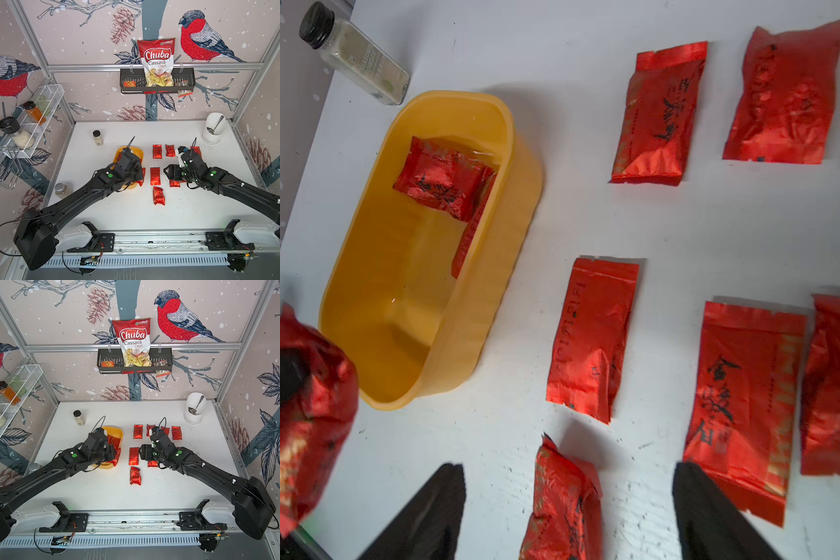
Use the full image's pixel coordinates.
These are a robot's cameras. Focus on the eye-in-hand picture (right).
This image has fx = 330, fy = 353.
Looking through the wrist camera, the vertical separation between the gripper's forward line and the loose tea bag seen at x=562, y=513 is 123 mm down.
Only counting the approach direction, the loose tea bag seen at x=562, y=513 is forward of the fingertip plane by 66 mm.
